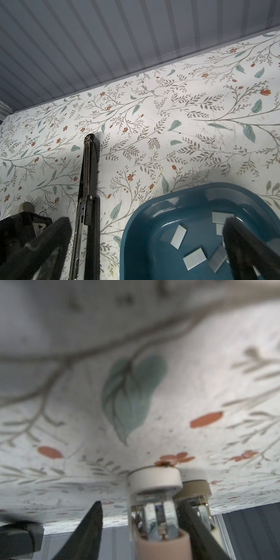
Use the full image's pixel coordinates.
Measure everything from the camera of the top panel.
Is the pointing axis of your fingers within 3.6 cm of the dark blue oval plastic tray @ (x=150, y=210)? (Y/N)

N

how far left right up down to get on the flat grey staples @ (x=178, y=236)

right by 4.5 cm; down by 12.4 cm

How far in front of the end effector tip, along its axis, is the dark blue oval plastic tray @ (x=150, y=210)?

7.8 cm

